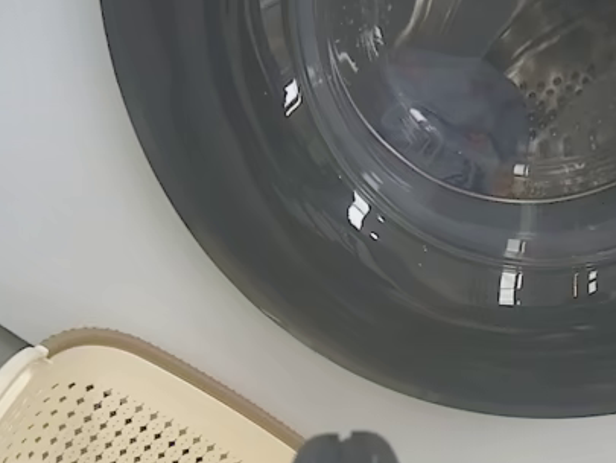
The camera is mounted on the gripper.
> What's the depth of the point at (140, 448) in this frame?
0.543 meters
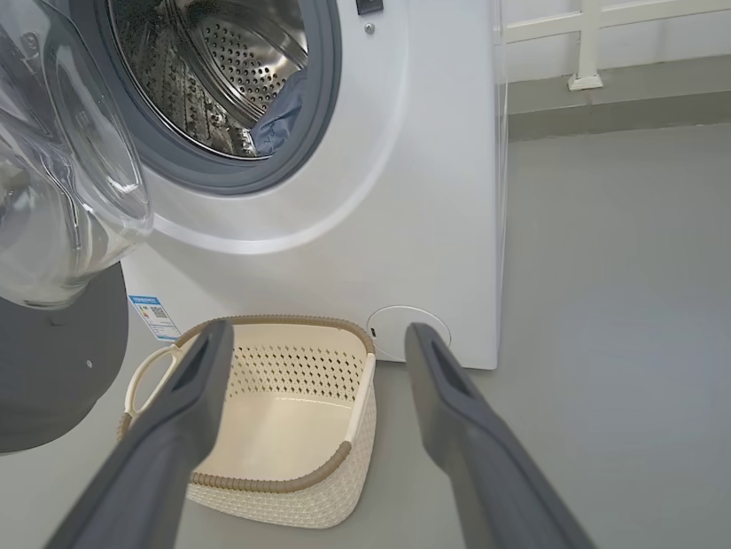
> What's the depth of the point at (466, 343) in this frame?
0.546 meters
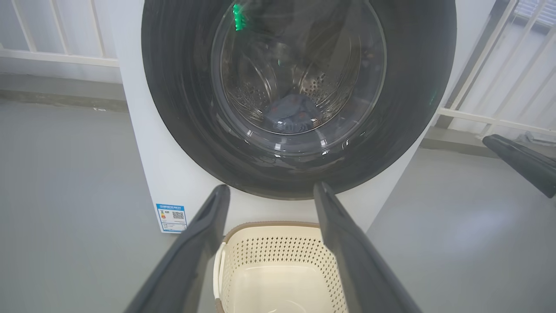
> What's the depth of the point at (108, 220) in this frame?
0.582 meters
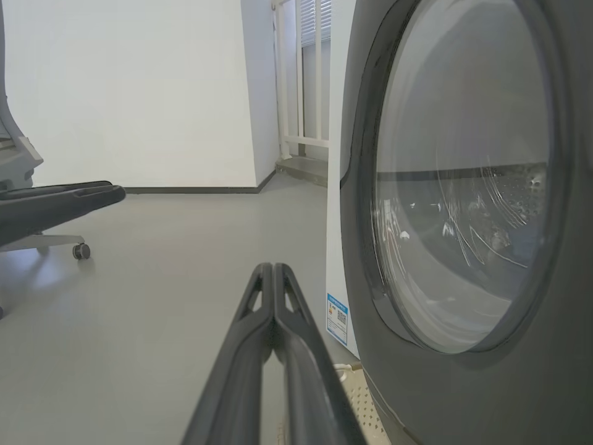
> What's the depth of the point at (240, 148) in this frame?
1.675 meters
